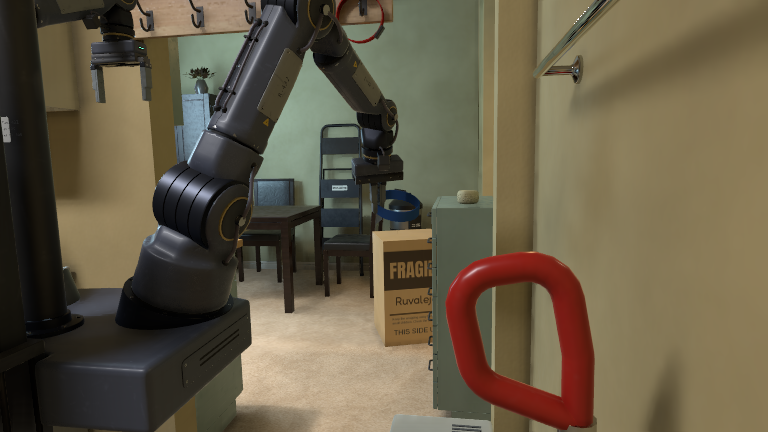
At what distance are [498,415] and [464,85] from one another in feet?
12.053

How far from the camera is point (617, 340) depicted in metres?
0.594

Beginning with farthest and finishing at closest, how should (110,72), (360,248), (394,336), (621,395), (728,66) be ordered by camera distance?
1. (360,248)
2. (394,336)
3. (110,72)
4. (621,395)
5. (728,66)

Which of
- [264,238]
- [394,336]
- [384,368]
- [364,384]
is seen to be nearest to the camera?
[364,384]

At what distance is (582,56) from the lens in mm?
761

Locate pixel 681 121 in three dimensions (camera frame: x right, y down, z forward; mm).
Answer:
(278, -88, 425)

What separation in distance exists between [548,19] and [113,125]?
1.291 m

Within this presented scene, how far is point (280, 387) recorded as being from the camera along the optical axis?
2388 mm

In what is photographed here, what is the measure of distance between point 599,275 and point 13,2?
2.843ft

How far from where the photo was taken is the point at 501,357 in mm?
1316

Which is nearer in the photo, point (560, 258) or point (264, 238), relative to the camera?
point (560, 258)

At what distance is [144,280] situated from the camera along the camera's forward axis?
2.085 ft

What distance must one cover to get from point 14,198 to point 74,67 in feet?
3.422

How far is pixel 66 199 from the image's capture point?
4.853ft

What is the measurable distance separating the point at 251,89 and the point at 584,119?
0.530 m

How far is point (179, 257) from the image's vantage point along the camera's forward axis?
63.0 cm

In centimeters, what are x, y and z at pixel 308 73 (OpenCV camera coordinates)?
(-78.1, -147.3, 469.8)

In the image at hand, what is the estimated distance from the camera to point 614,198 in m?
0.606

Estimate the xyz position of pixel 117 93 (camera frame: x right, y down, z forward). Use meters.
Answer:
(-0.823, -0.378, 1.404)

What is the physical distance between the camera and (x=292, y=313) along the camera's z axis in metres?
3.545

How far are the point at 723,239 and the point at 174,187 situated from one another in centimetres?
62.4

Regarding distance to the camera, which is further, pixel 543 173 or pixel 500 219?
pixel 500 219

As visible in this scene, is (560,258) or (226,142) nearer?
(226,142)
